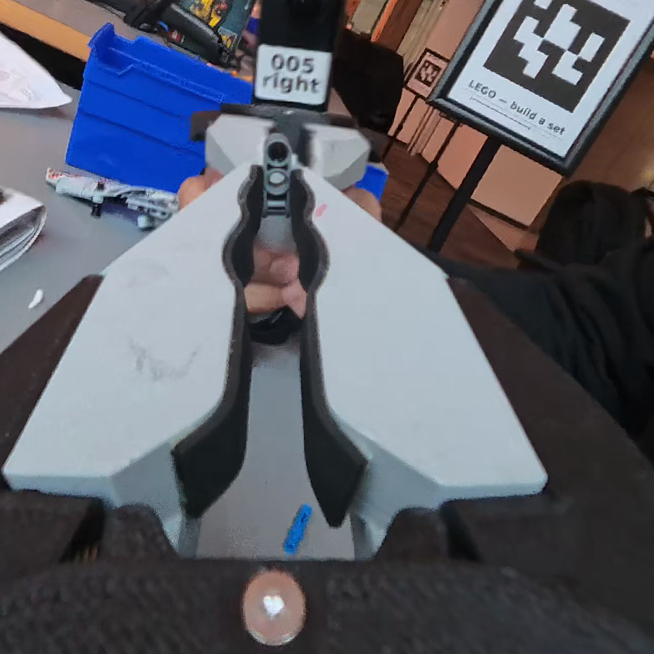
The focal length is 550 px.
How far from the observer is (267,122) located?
0.238 metres

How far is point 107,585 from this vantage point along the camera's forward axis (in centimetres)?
5.5

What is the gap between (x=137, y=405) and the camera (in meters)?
0.074

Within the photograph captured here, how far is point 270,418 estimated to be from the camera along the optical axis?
29.7 cm

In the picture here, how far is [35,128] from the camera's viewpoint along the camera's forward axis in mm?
452

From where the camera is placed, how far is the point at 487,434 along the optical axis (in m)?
0.075

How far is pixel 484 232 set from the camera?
15.945 feet

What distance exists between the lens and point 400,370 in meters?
0.082
